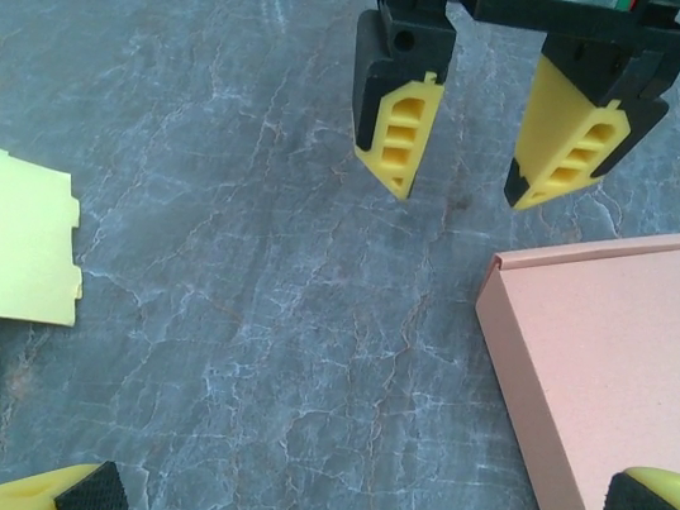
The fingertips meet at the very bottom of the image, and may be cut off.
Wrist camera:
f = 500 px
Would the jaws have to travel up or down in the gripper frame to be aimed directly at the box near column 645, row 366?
down
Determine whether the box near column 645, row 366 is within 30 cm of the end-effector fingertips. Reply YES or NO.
YES
